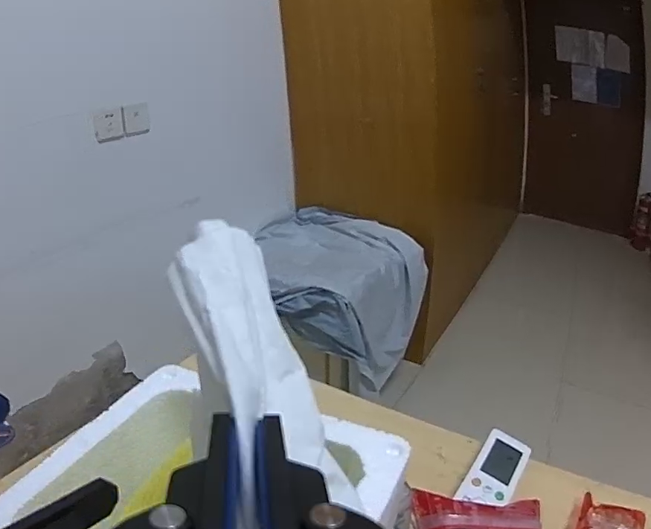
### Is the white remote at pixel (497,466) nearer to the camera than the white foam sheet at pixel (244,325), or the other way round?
the white foam sheet

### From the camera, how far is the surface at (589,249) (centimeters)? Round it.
302 centimeters

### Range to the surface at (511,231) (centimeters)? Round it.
331 centimeters

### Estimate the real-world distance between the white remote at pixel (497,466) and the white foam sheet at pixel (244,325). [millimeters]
350 millimeters

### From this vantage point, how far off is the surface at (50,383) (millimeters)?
1029 millimeters

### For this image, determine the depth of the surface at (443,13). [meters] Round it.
1.40 meters

